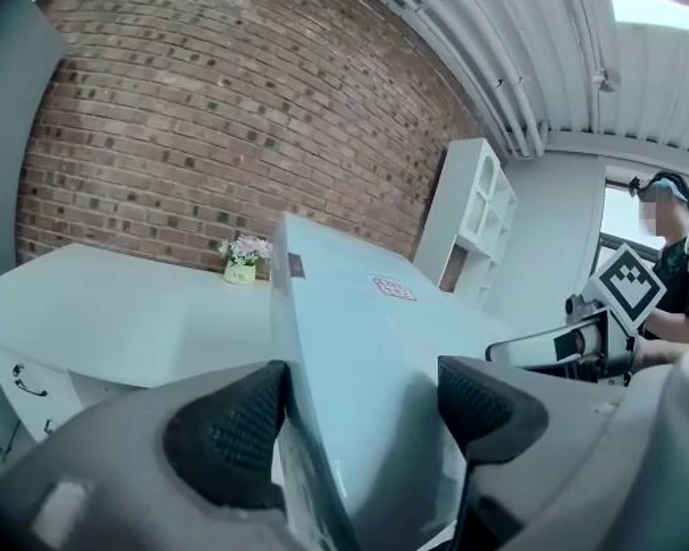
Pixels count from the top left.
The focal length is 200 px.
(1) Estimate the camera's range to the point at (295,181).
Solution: 0.818 m
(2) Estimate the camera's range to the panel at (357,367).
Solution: 0.088 m
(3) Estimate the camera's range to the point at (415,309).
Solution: 0.140 m
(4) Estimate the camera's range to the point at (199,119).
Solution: 0.542 m
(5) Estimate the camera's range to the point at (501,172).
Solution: 1.150 m
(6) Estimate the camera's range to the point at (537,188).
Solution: 1.400 m
